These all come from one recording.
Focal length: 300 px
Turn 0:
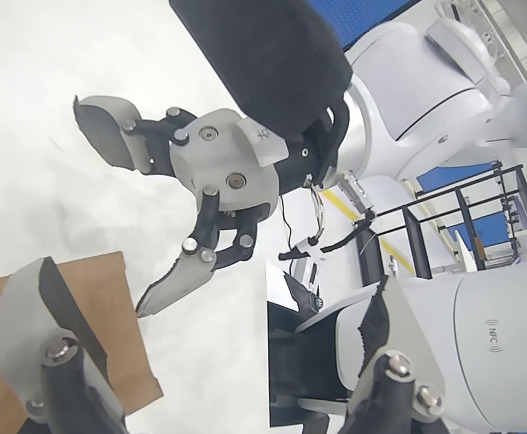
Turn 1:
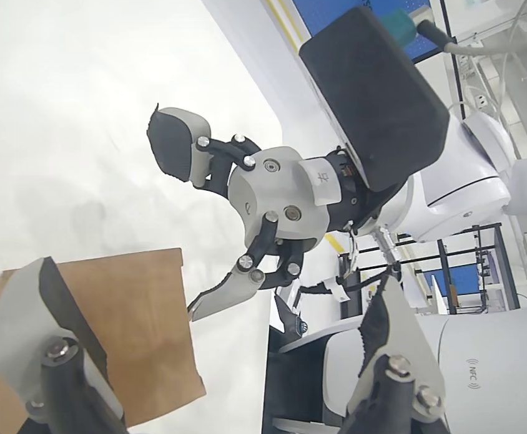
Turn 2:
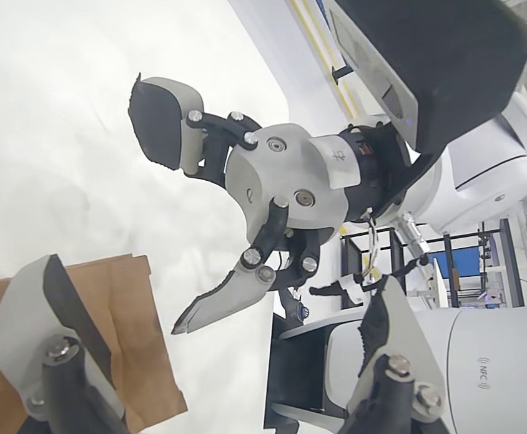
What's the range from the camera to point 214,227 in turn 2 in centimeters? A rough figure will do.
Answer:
35 cm.
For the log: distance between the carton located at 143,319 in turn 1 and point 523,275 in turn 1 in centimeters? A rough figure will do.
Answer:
621 cm.
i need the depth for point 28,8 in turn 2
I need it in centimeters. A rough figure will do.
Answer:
21 cm.
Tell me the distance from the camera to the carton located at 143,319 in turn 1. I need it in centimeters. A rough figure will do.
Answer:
14 cm.
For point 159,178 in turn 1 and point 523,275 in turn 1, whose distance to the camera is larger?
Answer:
Point 523,275 in turn 1.
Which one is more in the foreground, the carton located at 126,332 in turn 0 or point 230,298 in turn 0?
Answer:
The carton located at 126,332 in turn 0.
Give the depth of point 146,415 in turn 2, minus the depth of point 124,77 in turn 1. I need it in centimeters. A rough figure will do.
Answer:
-19 cm.
